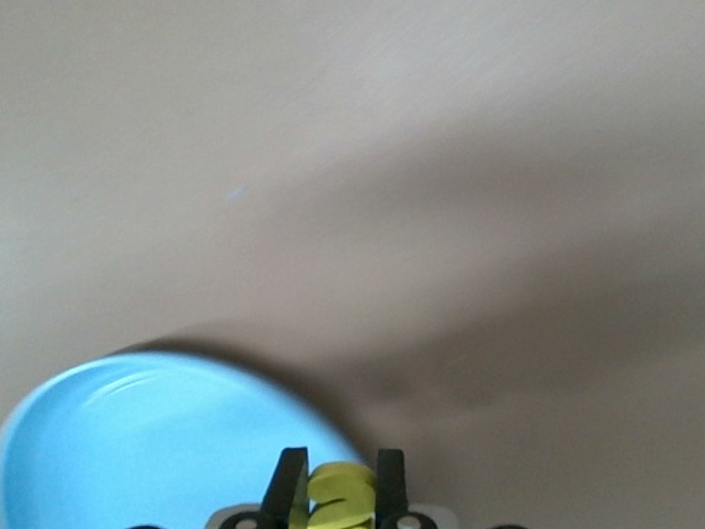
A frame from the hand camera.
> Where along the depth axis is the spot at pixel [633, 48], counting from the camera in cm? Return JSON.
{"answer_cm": 19.4}
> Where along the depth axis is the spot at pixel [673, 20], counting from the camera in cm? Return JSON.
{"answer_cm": 19.0}
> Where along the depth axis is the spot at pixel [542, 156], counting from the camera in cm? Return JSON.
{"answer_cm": 21.0}
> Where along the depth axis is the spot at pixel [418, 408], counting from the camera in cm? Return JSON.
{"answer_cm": 24.7}
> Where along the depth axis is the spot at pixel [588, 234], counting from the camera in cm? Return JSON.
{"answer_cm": 21.4}
